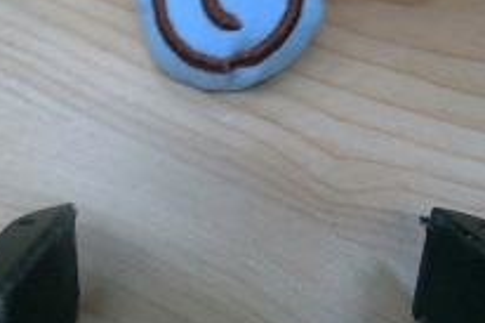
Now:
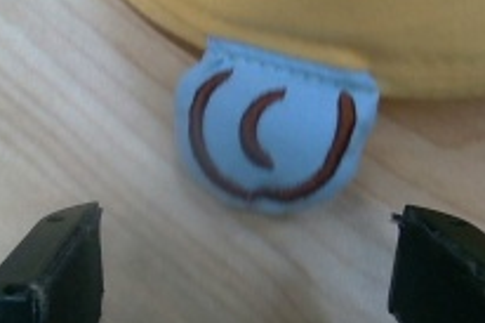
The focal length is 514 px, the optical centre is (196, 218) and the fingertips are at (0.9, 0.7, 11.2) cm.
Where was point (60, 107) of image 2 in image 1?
[34, 45]
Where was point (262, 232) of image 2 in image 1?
[249, 108]
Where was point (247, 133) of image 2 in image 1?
[208, 1]
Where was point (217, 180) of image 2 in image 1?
[192, 59]
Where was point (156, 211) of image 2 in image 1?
[142, 110]
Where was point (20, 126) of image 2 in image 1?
out of view
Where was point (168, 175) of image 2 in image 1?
[148, 80]
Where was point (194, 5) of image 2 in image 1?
out of view
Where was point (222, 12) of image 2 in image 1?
out of view
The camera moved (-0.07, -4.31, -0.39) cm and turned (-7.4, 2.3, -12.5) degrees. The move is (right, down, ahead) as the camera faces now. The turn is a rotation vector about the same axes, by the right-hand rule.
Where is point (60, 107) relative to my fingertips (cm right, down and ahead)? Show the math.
In image 1: (34, 45)
Lens distortion: small
With the camera's turn undone = (34, 45) rotated by (7.4, -2.3, 12.5) degrees = (53, -71)
Disparity in y = -71 - 107 = -178 px
Pixels from centre = -71 - 218 = -289 px
Depth = (focal length * move down - pixels from centre * move ahead) / disparity = (514 * (-4.31) - (-289) * (-0.39)) / (-178) = (-2215.34 - 112.71) / (-178) = -2328.05 / (-178) = 13.1 cm
Right of the camera = (x - centre x) * depth / focal length = (60 - 196) * 13.1 / 514 = -3.5 cm
Down from the camera = (y - centre y) * depth / focal length = (107 - 218) * 13.1 / 514 = -2.8 cm
From the fingertips = (right, down, depth) - fingertips = (-3.5, -2.8, 13.1) - (0.9, 0.7, 11.2) = (-4.4, -3.5, 1.9) cm
Is that point where the fingertips would close? no
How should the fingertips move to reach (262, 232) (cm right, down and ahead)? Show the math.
In image 1: (249, 108)
Lens distortion: small
With the camera's turn undone = (249, 108) rotated by (7.4, -2.3, 12.5) degrees = (260, 50)
Disparity in y = 50 - 232 = -182 px
Pixels from centre = 50 - 218 = -168 px
Depth = (focal length * move down - pixels from centre * move ahead) / disparity = (514 * (-4.31) - (-168) * (-0.39)) / (-182) = (-2215.34 - 65.52) / (-182) = -2280.86 / (-182) = 12.5 cm
Right of the camera = (x - centre x) * depth / focal length = (262 - 196) * 12.5 / 514 = 1.6 cm
Down from the camera = (y - centre y) * depth / focal length = (232 - 218) * 12.5 / 514 = 0.3 cm
From the fingertips = (right, down, depth) - fingertips = (1.6, 0.3, 12.5) - (0.9, 0.7, 11.2) = (0.7, -0.4, 1.3) cm
Is that point where the fingertips would close? maybe
